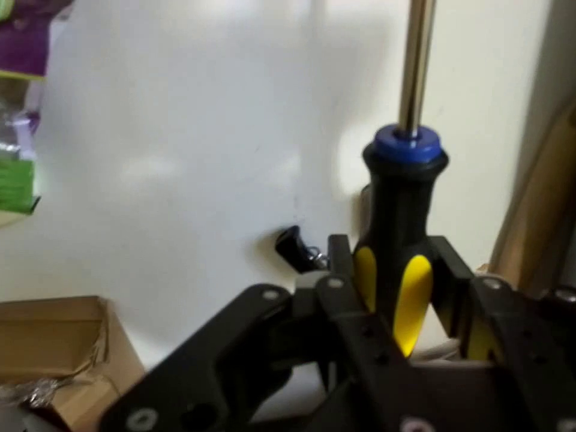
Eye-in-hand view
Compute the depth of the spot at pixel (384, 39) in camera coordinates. 0.191 metres
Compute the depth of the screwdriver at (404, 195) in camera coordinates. 0.136 metres
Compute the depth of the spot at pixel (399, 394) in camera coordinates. 0.075 metres
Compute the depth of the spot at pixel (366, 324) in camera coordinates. 0.099 metres
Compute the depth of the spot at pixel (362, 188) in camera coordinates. 0.238 metres
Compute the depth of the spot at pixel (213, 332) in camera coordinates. 0.104 metres
